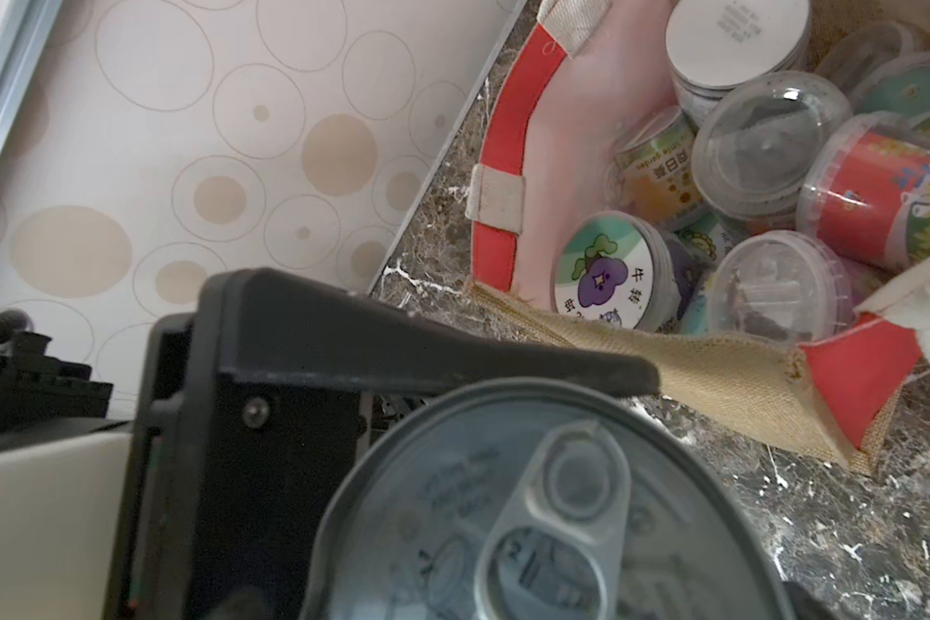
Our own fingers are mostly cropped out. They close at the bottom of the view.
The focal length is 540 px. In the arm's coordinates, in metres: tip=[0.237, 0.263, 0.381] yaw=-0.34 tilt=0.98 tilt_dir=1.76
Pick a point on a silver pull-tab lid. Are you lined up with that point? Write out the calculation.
Silver pull-tab lid: at (544, 612)
Going straight down, the gripper lands at: (837, 540)
Error right in the image ≈ 0.016 m, ignoring height (the point only appears left of the landing spot because of the viewpoint)
Error up in the image ≈ 0.003 m
Image right, in the arm's axes = (cos(yaw), sin(yaw)) = (cos(-0.34), sin(-0.34)) = (0.943, -0.333)
Image up, in the arm's axes = (-sin(yaw), cos(yaw)) = (0.333, 0.943)
Move = error right × image right + error up × image up = 0.016 × (0.943, -0.333) + 0.003 × (0.333, 0.943) = (0.016, -0.002) m
Target = tip + move = (0.237, 0.263) + (0.016, -0.002) = (0.253, 0.261) m
Length of the move = √(0.016² + (-0.002)²) = 0.016 m
Lined up (within 0.02 m)? 0.016 < 0.02, so yes
